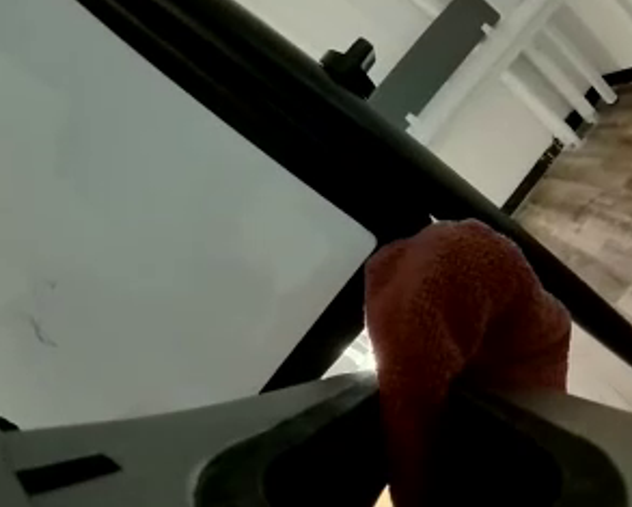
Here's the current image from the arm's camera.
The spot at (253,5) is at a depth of 1.436 m.
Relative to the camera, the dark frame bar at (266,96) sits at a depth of 0.114 m.
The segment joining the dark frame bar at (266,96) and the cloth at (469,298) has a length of 0.099 m.
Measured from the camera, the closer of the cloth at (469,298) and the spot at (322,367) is the cloth at (469,298).
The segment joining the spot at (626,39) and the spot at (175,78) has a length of 1.898 m.
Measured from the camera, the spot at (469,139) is 1.562 m away.
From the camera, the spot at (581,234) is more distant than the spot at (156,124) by 0.903 m.
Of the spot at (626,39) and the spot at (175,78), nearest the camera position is the spot at (175,78).
